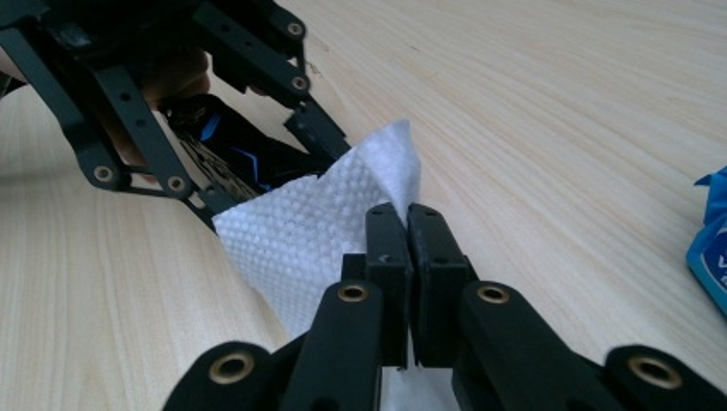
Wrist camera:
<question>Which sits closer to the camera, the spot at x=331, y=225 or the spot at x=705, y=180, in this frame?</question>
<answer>the spot at x=331, y=225</answer>
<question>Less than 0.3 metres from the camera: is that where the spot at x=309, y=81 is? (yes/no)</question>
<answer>yes</answer>
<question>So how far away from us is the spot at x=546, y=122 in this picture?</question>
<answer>around 0.232 metres</answer>
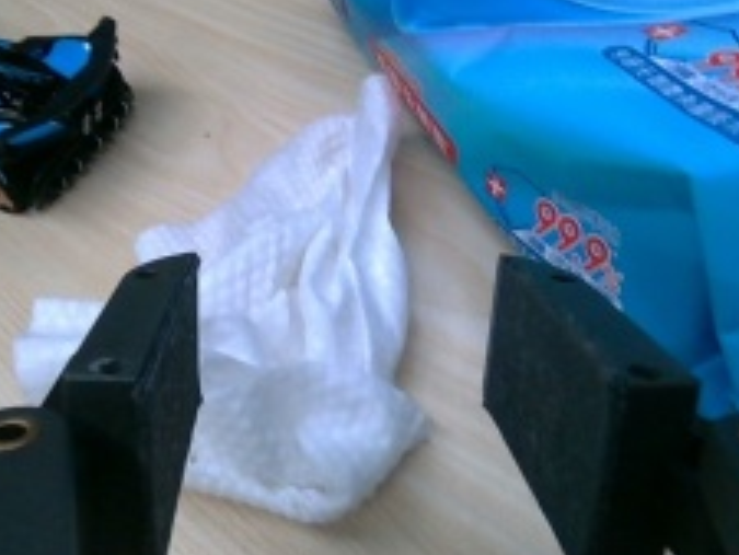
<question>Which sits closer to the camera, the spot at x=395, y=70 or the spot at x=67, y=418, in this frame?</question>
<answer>the spot at x=67, y=418</answer>
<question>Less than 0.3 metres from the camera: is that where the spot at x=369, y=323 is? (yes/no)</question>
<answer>yes</answer>
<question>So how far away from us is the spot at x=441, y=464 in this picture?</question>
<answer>around 0.156 metres</answer>
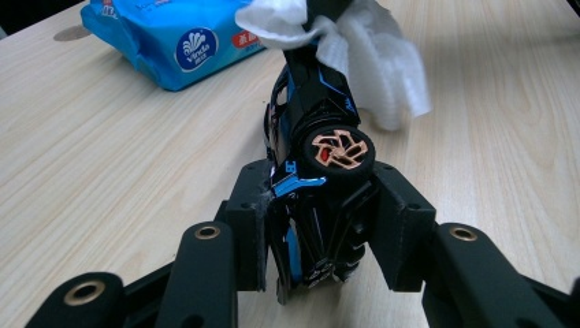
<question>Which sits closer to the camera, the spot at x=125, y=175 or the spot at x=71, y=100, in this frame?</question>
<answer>the spot at x=125, y=175</answer>
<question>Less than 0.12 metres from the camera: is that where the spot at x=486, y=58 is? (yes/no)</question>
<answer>no</answer>
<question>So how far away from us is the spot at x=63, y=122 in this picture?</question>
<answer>around 0.222 metres</answer>
